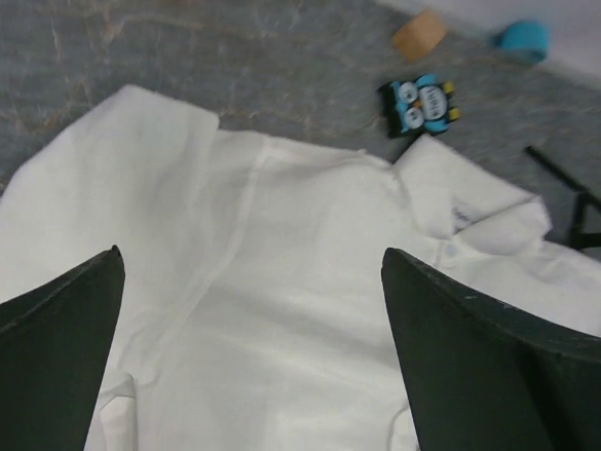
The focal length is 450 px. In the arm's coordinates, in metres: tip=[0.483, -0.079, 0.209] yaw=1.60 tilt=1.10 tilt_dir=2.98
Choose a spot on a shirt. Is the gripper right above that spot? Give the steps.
Shirt: pixel (253, 220)
Where the gripper would land: (168, 276)
Offset right in the image ≈ 0.063 m
Offset up in the image ≈ 0.043 m
Image right, in the arm's axes = (cos(yaw), sin(yaw)) = (cos(1.60), sin(1.60)) = (-0.029, 1.000)
Image up, in the arm's axes = (-sin(yaw), cos(yaw)) = (-1.000, -0.029)
Move = offset right × image right + offset up × image up = 0.063 × (-0.029, 1.000) + 0.043 × (-1.000, -0.029) = (-0.045, 0.062) m
New position = tip + move = (0.483, -0.079) + (-0.045, 0.062) = (0.438, -0.017) m
Distance to move = √((-0.045)² + 0.062²) = 0.077 m
Lined up (within 0.02 m)? 0.077 ≥ 0.02, so no
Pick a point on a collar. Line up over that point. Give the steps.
Collar: pixel (467, 204)
Where the gripper would land: (168, 276)
Offset right in the image ≈ 0.278 m
Offset up in the image ≈ 0.068 m
Image right, in the arm's axes = (cos(yaw), sin(yaw)) = (cos(1.60), sin(1.60)) = (-0.029, 1.000)
Image up, in the arm's axes = (-sin(yaw), cos(yaw)) = (-1.000, -0.029)
Move = offset right × image right + offset up × image up = 0.278 × (-0.029, 1.000) + 0.068 × (-1.000, -0.029) = (-0.076, 0.276) m
New position = tip + move = (0.483, -0.079) + (-0.076, 0.276) = (0.407, 0.197) m
Distance to move = √((-0.076)² + 0.276²) = 0.286 m
Lined up to begin with (within 0.02 m)? 0.286 ≥ 0.02, so no
